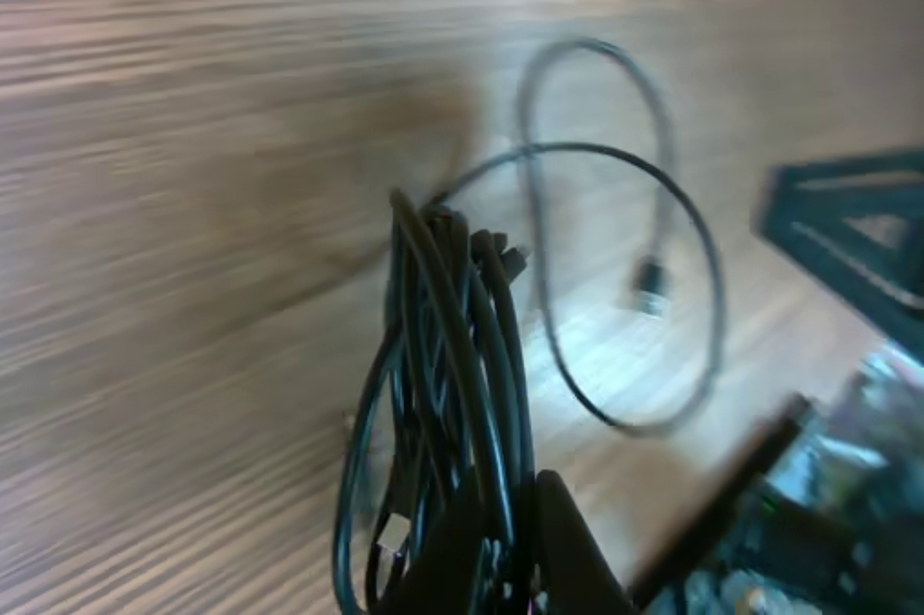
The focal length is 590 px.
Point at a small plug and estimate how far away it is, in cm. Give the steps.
Pixel: (652, 286)
Opposite edges: (652, 255), (652, 315)
Apparent size = 315 - 255 = 60 px
Physical size: about 3.6 cm
Distance from the camera = focal length * physical size / apparent size = 590 * 3.6 / 60 = 35.4 cm
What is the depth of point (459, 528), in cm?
7.2
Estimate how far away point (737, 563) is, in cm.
42.9
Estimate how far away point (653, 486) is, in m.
0.389
